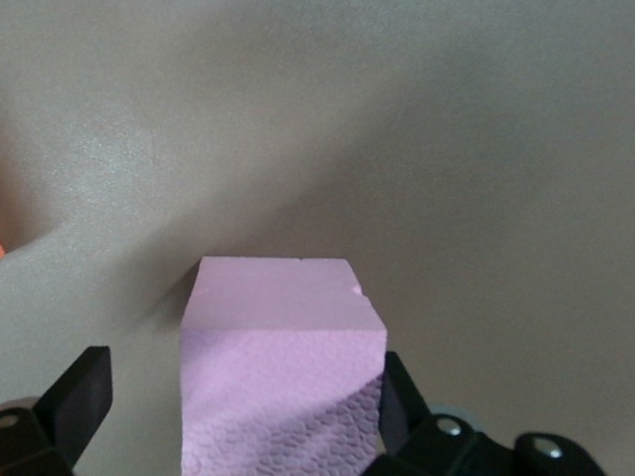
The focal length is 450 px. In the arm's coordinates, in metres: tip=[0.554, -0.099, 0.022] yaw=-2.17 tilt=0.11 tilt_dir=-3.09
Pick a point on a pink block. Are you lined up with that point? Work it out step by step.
Pink block: at (284, 366)
Going straight down, the gripper lands at: (242, 373)
Offset right in the image ≈ 0.012 m
Offset up in the image ≈ 0.021 m
Image right, in the arm's axes = (cos(yaw), sin(yaw)) = (cos(-2.17), sin(-2.17)) = (-0.564, -0.826)
Image up, in the arm's axes = (-sin(yaw), cos(yaw)) = (0.826, -0.564)
Move = offset right × image right + offset up × image up = 0.012 × (-0.564, -0.826) + 0.021 × (0.826, -0.564) = (0.011, -0.022) m
Target = tip + move = (0.554, -0.099) + (0.011, -0.022) = (0.565, -0.121) m
Distance to move = √(0.011² + (-0.022)²) = 0.025 m
Lined up (within 0.02 m)? 0.025 ≥ 0.02, so no
